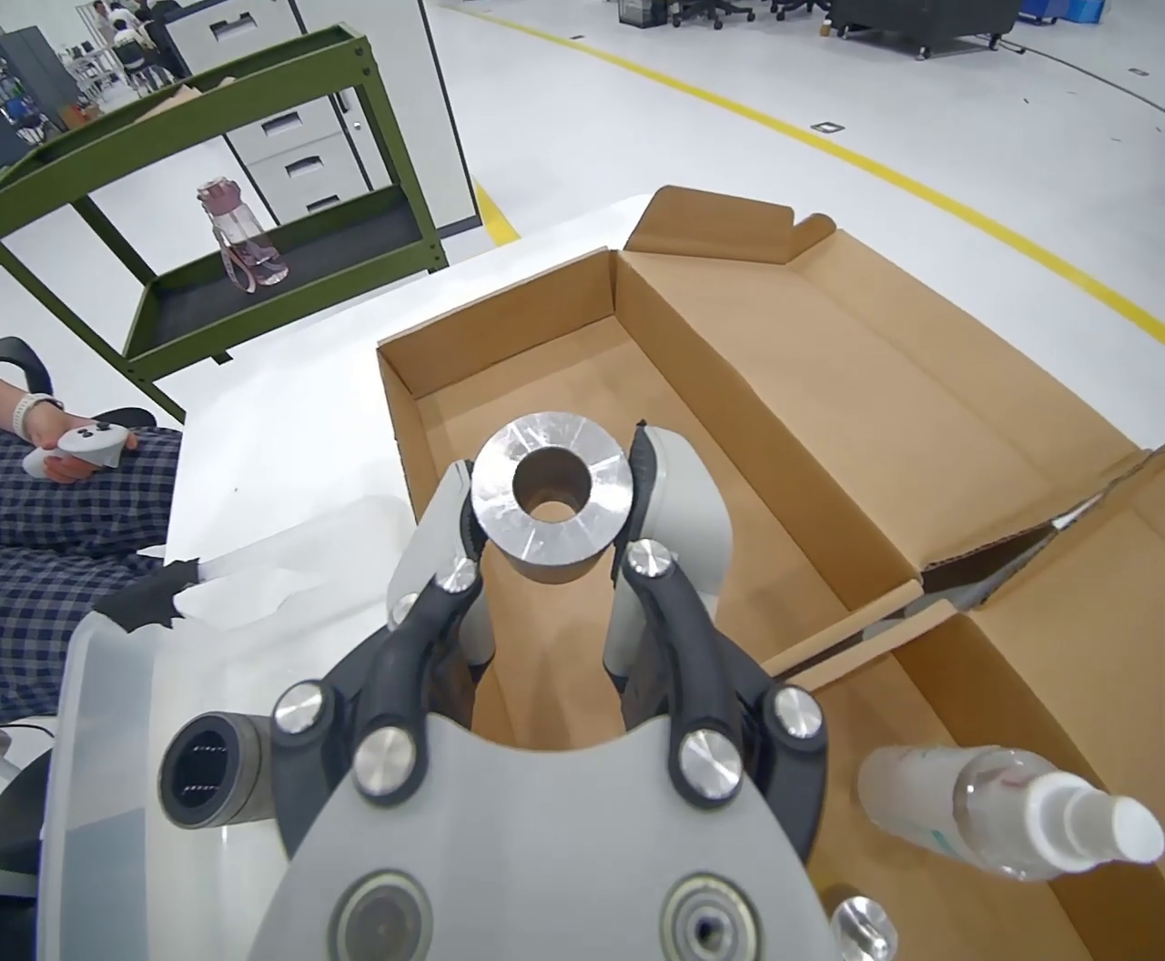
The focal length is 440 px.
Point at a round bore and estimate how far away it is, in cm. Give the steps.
Position in the image: (603, 483)
Edges: (494, 434), (610, 546)
Size in pixels = sqrt((610 - 494)**2 + (546 - 434)**2) = 161 px
Real size ~ 4.0 cm
Depth = focal length * real size / size in pixels = 440 * 4.0 / 161 = 10.9 cm
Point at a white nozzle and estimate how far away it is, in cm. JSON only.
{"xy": [965, 811], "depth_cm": 12.1}
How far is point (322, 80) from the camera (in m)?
0.59
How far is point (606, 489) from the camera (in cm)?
10.8
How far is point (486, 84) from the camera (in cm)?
287.9
